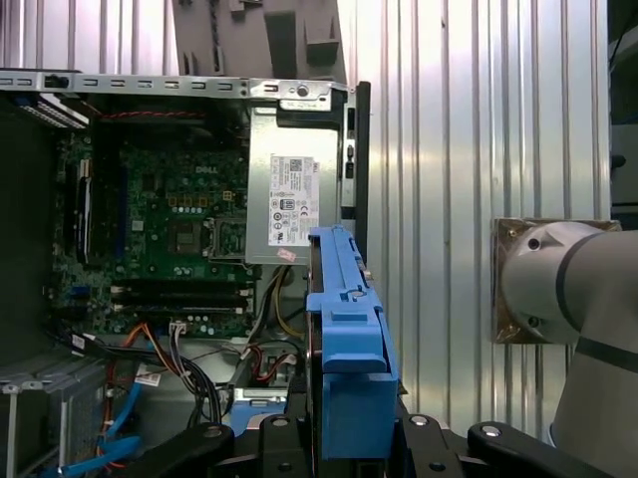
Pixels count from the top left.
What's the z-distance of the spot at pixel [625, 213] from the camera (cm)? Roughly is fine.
98 centimetres
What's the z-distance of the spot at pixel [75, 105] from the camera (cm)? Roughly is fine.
38 centimetres
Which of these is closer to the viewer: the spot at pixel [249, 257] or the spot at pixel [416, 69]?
the spot at pixel [249, 257]
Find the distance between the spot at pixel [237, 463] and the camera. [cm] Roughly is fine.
10 centimetres
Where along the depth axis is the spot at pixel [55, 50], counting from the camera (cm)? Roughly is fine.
50 centimetres
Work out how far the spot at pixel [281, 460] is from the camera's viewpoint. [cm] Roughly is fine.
9 centimetres
